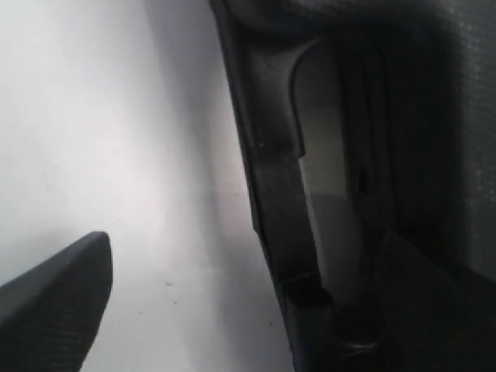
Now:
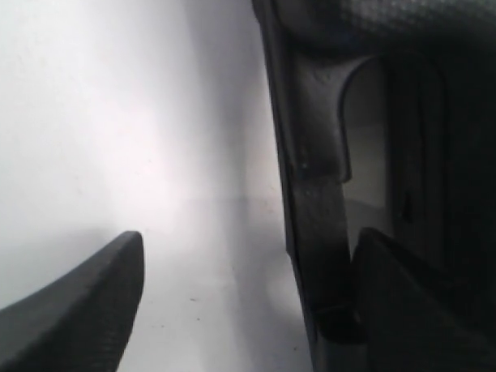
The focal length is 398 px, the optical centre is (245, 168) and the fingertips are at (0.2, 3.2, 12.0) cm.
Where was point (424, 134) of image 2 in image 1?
[371, 111]
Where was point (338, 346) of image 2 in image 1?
[306, 310]
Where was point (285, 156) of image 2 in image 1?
[245, 139]
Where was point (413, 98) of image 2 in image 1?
[362, 79]
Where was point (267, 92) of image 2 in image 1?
[225, 79]
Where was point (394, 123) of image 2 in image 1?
[348, 105]
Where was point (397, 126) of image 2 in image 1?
[350, 106]
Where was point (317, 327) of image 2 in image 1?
[286, 296]
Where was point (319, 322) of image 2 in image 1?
[288, 291]
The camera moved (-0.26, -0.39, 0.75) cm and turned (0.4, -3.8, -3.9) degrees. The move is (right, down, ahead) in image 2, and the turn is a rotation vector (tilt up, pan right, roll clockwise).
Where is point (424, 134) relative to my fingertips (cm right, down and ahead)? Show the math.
Match in image 1: (371, 111)
Lens distortion: small
Corrected for the turn = (371, 111) rotated by (-0.4, 3.8, 3.9) degrees = (404, 122)
Parallax in x = 404 − 424 = -20 px
Pixels from centre = 404 − 245 = 159 px
Depth = (focal length × move right − pixels from centre × move ahead) / parallax = (398 × (-0.26) − 159 × 0.75) / (-20) = (-103.48 − 119.25) / (-20) = -222.73 / (-20) = 11.1 cm
Right of the camera = (x − centre x) × depth / focal length = (424 − 245) × 11.1 / 398 = 5.0 cm
Down from the camera = (y − centre y) × depth / focal length = (134 − 168) × 11.1 / 398 = -0.9 cm
From the fingertips = (right, down, depth) − fingertips = (5.0, -0.9, 11.1) − (0.2, 3.2, 12.0) = (4.8, -4.1, -0.9) cm
If I closed now, would that point be between the fingertips? no
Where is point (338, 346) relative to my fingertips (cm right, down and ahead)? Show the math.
Match in image 1: (306, 310)
Lens distortion: small
Corrected for the turn = (306, 310) rotated by (-0.4, 3.8, 3.9) degrees = (323, 320)
Parallax in y = 320 − 346 = -26 px
Pixels from centre = 320 − 168 = 152 px
Depth = (focal length × move down − pixels from centre × move ahead) / parallax = (398 × (-0.39) − 152 × 0.75) / (-26) = (-155.22 − 114) / (-26) = -269.22 / (-26) = 10.4 cm
Right of the camera = (x − centre x) × depth / focal length = (338 − 245) × 10.4 / 398 = 2.4 cm
Down from the camera = (y − centre y) × depth / focal length = (346 − 168) × 10.4 / 398 = 4.7 cm
From the fingertips = (right, down, depth) − fingertips = (2.4, 4.7, 10.4) − (0.2, 3.2, 12.0) = (2.2, 1.5, -1.6) cm
If I closed now, would that point be between the fingertips? maybe
